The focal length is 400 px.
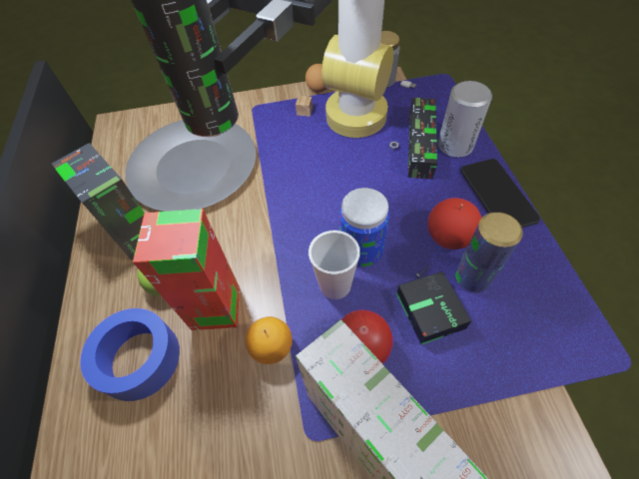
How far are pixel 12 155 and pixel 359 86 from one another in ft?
1.884

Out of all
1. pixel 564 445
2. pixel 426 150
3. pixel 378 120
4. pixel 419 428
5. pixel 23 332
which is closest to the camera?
pixel 419 428

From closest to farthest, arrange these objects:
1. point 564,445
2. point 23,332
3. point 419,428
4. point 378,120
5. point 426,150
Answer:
point 419,428
point 564,445
point 23,332
point 426,150
point 378,120

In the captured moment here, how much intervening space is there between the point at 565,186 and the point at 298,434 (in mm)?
1652

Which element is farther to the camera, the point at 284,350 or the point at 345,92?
the point at 345,92

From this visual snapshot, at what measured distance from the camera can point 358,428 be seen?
350 mm

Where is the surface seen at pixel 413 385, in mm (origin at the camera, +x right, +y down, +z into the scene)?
(125, 193, 533)

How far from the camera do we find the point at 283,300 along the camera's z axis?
0.610 meters

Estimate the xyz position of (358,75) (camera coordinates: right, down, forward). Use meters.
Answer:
(0.068, -0.283, 0.694)

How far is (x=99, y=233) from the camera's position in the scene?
700 mm

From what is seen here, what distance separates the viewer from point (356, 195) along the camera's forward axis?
56.6 cm

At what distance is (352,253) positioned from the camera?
563mm

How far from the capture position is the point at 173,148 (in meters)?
0.803

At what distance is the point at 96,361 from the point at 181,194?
1.056ft

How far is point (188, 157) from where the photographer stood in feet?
2.583

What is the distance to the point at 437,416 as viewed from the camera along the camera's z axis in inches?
20.18

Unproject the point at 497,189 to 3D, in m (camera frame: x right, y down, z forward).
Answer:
(0.309, -0.087, 0.698)

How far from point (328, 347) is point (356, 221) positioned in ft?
0.665

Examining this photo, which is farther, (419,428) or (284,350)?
(284,350)

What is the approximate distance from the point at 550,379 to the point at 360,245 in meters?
0.304

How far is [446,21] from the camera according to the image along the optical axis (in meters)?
2.425

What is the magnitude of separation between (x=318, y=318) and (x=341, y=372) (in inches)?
8.46
